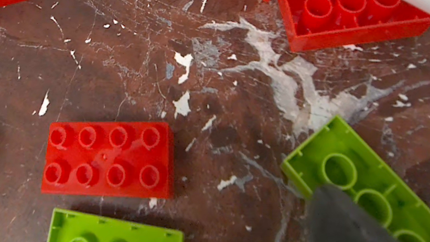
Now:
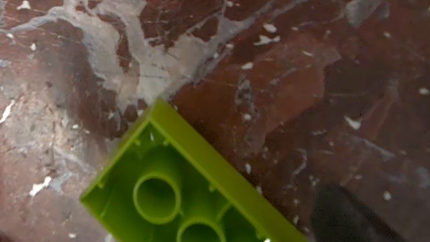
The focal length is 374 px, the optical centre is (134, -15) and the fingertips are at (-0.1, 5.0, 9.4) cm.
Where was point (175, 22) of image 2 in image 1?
[336, 83]
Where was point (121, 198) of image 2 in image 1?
[312, 167]
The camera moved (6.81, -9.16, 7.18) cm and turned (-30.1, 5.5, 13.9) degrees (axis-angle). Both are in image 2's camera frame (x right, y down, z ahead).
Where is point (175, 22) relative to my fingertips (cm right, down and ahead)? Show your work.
Match in image 1: (336, 83)
Lens distortion: small
Corrected for the turn = (336, 83) rotated by (30.1, -5.5, -13.9) degrees = (291, -164)
Disparity in y = -164 − 22 = -186 px
Pixels from centre = -164 − (-15) = -149 px
Depth = (focal length × move down − pixels from centre × move ahead) ÷ disparity = (374 × (-9.16) − (-149) × 7.18) ÷ (-186) = (-3425.84 − (-1069.82)) ÷ (-186) = -2356.02 ÷ (-186) = 12.7 cm
Right of the camera = (x − centre x) × depth ÷ focal length = (175 − 134) × 12.7 ÷ 374 = 1.4 cm
Down from the camera = (y − centre y) × depth ÷ focal length = (22 − (-15)) × 12.7 ÷ 374 = 1.3 cm
From the fingertips = (right, down, depth) − fingertips = (1.4, 1.3, 12.7) − (-0.1, 5.0, 9.4) = (1.5, -3.7, 3.3) cm
Would the fingertips close on that exact spot? no
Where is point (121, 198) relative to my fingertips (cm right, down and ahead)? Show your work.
Match in image 1: (312, 167)
Lens distortion: small
Corrected for the turn = (312, 167) rotated by (30.1, -5.5, -13.9) degrees = (270, -81)
Disparity in y = -81 − 198 = -279 px
Pixels from centre = -81 − (-15) = -66 px
Depth = (focal length × move down − pixels from centre × move ahead) ÷ disparity = (374 × (-9.16) − (-66) × 7.18) ÷ (-279) = (-3425.84 − (-473.88)) ÷ (-279) = -2951.96 ÷ (-279) = 10.6 cm
Right of the camera ≈ -0.4 cm
Down from the camera ≈ 5.6 cm
From the fingertips = (right, down, depth) − fingertips = (-0.4, 5.6, 10.6) − (-0.1, 5.0, 9.4) = (-0.3, 0.6, 1.2) cm
Would the fingertips close on that exact spot? maybe
